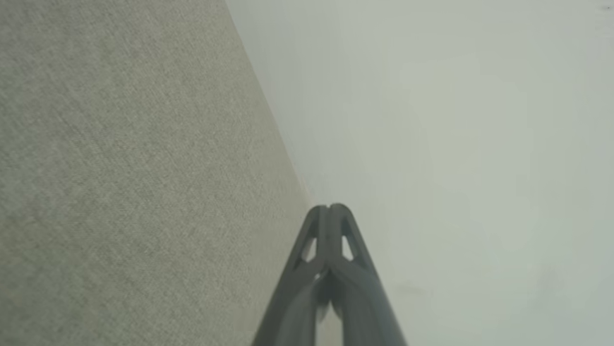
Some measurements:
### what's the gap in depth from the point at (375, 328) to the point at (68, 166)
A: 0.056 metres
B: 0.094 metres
B

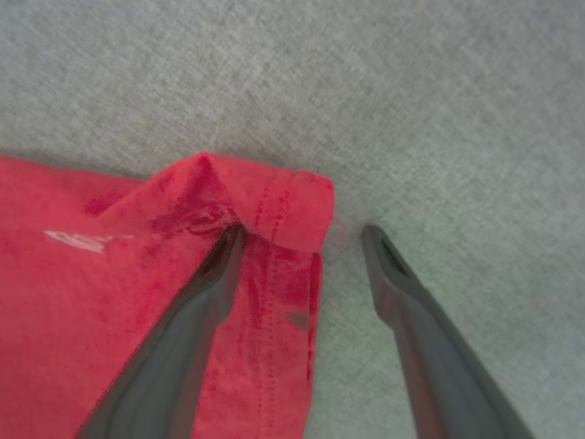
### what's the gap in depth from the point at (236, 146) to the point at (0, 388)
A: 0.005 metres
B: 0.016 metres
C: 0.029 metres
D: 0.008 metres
C

